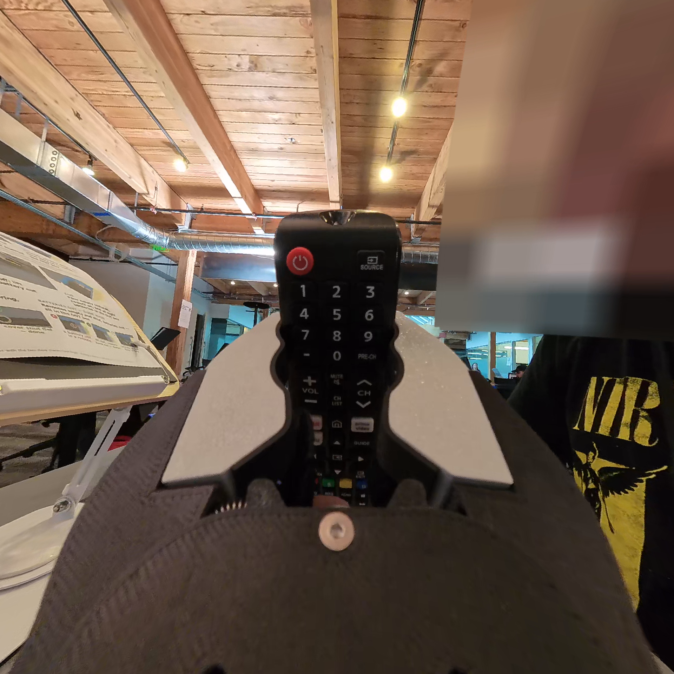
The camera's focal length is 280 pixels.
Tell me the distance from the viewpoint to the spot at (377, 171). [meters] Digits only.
3.50
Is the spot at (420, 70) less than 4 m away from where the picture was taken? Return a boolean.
true
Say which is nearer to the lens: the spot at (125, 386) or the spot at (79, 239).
spot at (125, 386)
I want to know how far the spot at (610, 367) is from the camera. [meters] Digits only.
0.31
